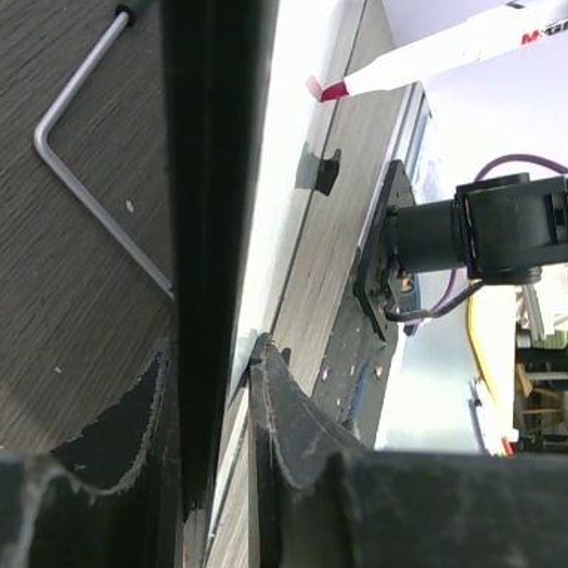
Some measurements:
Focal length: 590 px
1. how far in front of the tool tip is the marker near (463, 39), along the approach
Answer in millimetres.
42 mm.
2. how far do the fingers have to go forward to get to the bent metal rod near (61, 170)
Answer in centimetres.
9.8 cm.
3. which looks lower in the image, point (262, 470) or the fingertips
Point (262, 470).
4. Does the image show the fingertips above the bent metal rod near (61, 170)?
No.
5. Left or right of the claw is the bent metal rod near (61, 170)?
Left.
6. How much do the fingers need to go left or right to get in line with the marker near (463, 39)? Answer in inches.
Right: 2.2 in.
